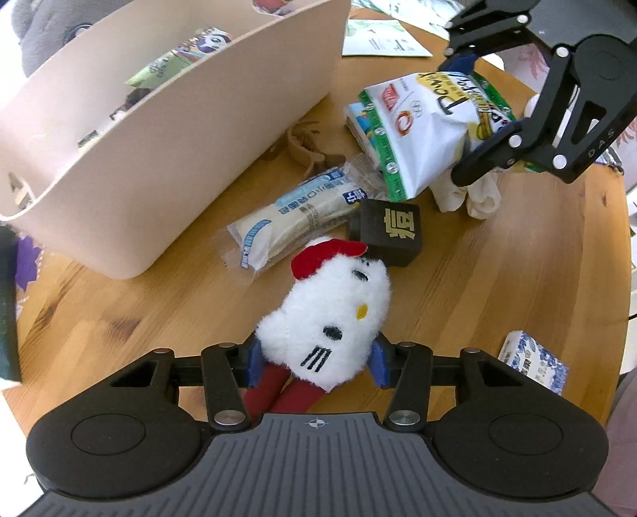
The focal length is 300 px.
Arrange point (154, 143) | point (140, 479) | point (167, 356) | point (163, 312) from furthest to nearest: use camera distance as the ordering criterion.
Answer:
point (163, 312) > point (154, 143) > point (167, 356) > point (140, 479)

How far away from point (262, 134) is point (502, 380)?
20.4 centimetres

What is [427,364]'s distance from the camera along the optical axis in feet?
0.287

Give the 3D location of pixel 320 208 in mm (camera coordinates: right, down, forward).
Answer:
(2, -34, 189)

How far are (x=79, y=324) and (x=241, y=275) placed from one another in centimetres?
14.3

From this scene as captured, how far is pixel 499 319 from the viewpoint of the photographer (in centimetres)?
19.0

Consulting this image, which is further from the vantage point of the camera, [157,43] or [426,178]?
[157,43]

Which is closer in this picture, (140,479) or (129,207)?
(140,479)

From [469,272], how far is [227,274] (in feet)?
0.574

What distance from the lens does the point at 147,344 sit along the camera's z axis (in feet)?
0.573

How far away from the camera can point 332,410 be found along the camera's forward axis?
165 millimetres

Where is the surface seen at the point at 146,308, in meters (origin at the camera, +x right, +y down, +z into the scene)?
(-0.121, 0.032, 0.183)

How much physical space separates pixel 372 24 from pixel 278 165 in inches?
12.72

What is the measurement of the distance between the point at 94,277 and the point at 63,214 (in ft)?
0.397

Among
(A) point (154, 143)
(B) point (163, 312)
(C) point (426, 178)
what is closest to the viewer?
(A) point (154, 143)

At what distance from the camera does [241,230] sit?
0.637ft

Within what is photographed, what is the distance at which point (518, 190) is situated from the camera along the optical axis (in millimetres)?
237

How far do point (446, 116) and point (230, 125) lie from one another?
0.121 m

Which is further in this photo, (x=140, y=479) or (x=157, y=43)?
(x=157, y=43)

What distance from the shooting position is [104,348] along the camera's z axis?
0.559 ft

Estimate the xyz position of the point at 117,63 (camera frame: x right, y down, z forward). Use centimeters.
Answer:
(-20.1, -19.9, 19.6)

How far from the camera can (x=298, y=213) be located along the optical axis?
189mm

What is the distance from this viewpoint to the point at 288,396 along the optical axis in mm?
126
